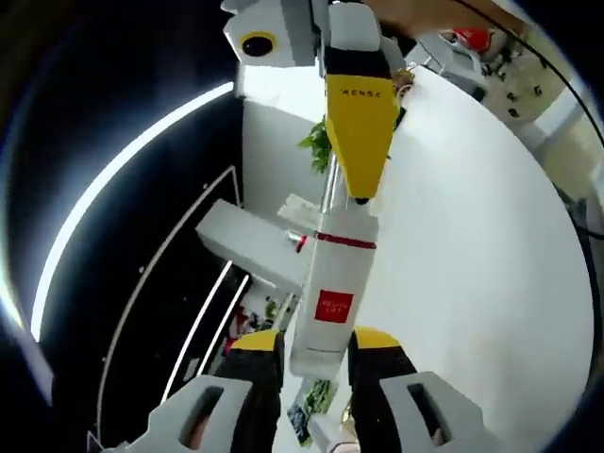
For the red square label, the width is 14 mm.
